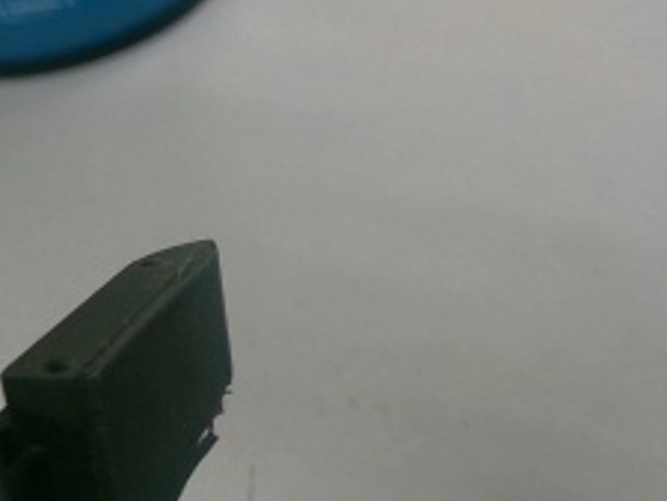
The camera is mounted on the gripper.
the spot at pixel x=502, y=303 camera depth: 0.167 meters
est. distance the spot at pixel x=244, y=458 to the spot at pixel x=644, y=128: 0.157 meters
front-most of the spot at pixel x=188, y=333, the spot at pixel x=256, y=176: the spot at pixel x=188, y=333
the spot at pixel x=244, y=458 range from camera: 0.152 meters
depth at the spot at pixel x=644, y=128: 0.199 meters
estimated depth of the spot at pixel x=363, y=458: 0.148 meters
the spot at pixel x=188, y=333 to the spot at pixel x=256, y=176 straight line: 0.125 meters
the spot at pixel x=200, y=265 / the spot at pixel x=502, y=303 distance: 0.099 meters
